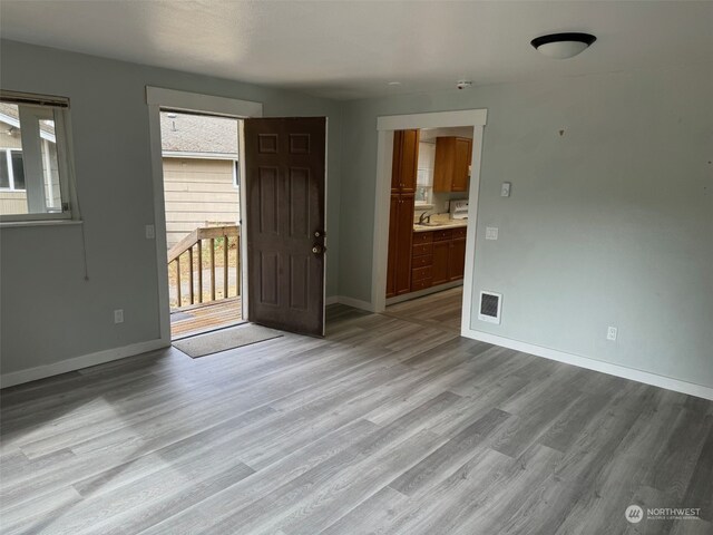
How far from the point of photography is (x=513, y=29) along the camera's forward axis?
257 centimetres

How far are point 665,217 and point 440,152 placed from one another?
12.7ft

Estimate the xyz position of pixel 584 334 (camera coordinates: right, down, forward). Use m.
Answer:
(1.93, 0.57, 3.97)

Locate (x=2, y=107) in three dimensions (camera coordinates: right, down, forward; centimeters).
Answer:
(-238, -107, 315)

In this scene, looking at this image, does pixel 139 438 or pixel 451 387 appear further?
pixel 451 387

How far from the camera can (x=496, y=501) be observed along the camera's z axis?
2295 millimetres

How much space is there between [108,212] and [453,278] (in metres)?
4.72

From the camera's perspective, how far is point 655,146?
3469 millimetres

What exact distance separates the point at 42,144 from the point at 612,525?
4177 millimetres

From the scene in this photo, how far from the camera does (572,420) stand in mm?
3104

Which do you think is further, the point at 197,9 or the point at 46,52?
the point at 46,52

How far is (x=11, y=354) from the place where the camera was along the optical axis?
10.8 feet

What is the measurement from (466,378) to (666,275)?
168 centimetres

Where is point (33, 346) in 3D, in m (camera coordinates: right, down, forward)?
(-2.34, 0.57, 3.40)

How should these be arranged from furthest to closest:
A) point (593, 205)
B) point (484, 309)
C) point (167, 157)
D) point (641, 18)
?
point (167, 157) → point (484, 309) → point (593, 205) → point (641, 18)

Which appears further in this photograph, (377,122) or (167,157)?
(167,157)

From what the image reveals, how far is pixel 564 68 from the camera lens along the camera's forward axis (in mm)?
3533

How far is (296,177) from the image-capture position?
4.41m

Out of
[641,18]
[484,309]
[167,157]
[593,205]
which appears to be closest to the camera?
[641,18]

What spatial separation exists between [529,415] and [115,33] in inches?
141

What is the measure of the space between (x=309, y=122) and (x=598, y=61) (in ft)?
7.67

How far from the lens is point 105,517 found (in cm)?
211

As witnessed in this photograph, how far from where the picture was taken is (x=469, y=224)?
4.53 metres
